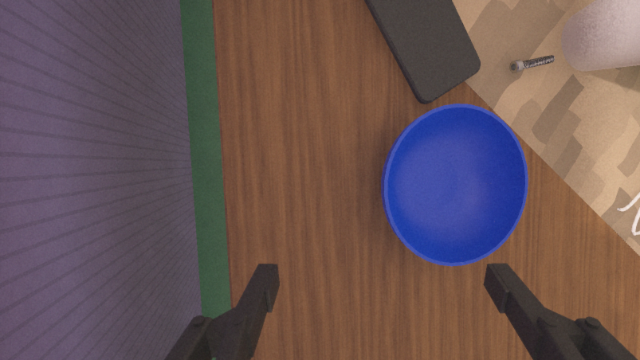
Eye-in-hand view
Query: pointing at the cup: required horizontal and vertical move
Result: Right: 22.0 cm, up: 11.4 cm.
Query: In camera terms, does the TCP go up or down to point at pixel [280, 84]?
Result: Up.
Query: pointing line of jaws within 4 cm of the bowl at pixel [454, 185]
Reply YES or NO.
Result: NO.
